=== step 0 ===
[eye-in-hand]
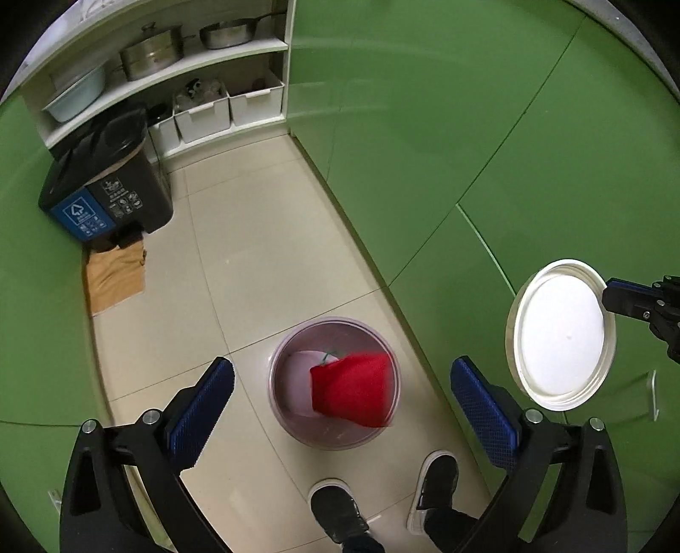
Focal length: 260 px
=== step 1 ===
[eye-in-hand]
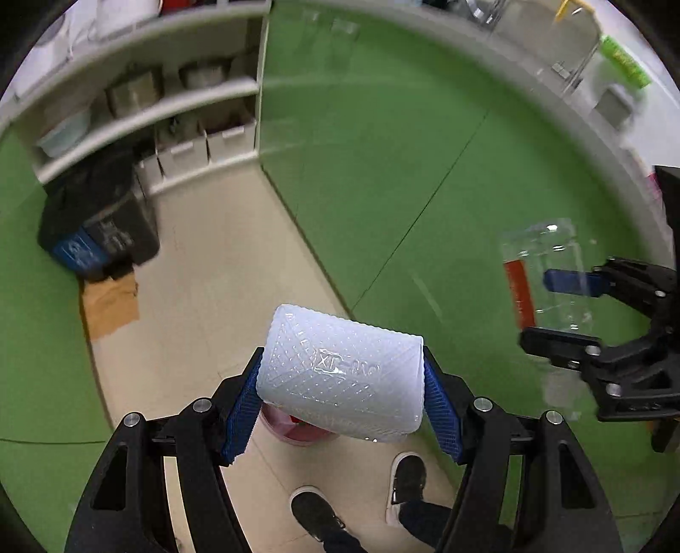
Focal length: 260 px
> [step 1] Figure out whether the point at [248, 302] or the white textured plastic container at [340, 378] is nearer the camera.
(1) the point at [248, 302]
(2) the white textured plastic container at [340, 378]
2
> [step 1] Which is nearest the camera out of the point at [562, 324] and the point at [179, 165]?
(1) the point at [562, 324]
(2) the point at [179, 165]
1
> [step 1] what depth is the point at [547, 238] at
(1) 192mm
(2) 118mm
2
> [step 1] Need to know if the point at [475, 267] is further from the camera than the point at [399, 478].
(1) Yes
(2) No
2
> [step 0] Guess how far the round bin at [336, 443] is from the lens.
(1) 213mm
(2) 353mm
2
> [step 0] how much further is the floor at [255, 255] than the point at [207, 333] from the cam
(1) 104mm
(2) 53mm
1
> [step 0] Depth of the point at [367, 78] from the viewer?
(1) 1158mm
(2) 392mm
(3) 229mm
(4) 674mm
2
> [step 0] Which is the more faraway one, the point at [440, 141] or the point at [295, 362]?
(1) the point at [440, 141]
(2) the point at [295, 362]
2
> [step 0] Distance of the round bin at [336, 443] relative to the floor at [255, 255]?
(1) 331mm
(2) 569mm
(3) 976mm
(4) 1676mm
2
